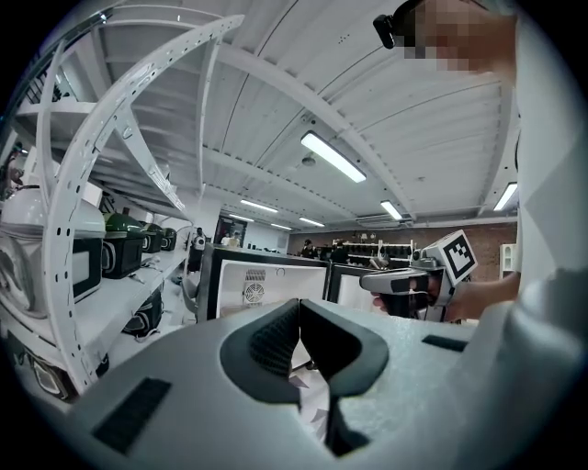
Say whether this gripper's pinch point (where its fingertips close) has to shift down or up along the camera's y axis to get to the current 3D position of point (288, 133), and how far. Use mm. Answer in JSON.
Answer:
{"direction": "up", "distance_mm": 1481}

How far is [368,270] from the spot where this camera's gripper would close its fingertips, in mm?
425

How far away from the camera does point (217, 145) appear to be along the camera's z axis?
2080 millimetres

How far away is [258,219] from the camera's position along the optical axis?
4708mm

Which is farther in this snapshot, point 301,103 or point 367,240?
point 367,240

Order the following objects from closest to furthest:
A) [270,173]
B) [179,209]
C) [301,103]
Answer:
[179,209] < [301,103] < [270,173]

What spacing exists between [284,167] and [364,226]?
3.332m

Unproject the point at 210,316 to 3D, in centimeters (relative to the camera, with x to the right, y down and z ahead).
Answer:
(-19.8, 19.7, 26.6)

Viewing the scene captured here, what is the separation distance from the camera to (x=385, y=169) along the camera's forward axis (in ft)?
6.608

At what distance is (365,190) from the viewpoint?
295.5cm

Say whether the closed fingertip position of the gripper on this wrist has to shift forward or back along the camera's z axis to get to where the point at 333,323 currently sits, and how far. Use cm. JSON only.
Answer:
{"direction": "back", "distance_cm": 4.3}

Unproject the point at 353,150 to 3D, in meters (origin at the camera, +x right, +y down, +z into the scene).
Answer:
(0.876, -1.259, 1.851)

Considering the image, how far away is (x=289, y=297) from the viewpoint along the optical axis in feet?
2.011

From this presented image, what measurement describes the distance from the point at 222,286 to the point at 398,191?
3290 millimetres

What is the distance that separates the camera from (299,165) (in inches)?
98.89

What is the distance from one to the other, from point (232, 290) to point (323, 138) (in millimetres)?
2109

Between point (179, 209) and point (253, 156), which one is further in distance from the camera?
point (253, 156)

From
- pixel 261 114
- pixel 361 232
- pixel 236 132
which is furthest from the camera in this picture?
pixel 361 232

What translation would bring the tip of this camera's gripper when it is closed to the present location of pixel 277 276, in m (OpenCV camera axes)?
(-0.091, 0.153, 0.514)

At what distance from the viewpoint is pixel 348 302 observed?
1.472 ft

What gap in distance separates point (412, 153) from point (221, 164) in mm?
3331

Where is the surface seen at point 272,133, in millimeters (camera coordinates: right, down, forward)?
(-345, -1464, 1786)

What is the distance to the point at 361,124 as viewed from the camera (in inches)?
53.90

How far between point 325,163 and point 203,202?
398.7 cm

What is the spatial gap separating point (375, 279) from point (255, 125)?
7.419 feet

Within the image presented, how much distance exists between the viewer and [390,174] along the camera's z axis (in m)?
2.141

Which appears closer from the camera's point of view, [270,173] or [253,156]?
[253,156]
